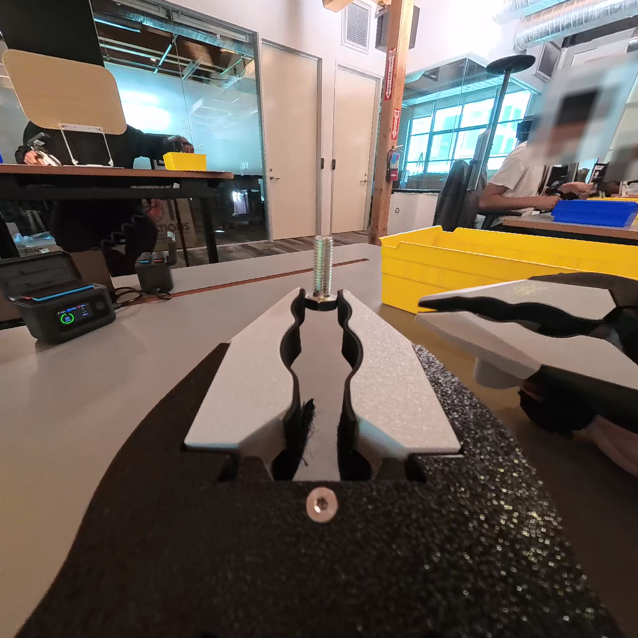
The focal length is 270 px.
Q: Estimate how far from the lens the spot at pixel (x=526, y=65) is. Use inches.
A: About 100.6 in
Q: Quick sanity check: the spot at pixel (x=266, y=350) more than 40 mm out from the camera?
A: Yes
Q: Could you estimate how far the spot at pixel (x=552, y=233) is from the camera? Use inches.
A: About 56.8 in
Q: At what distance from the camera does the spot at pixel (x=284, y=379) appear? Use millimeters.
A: About 80 mm
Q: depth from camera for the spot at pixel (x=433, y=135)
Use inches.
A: About 195.1 in
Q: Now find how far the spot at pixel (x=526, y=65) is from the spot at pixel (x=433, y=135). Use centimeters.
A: About 259.6 cm
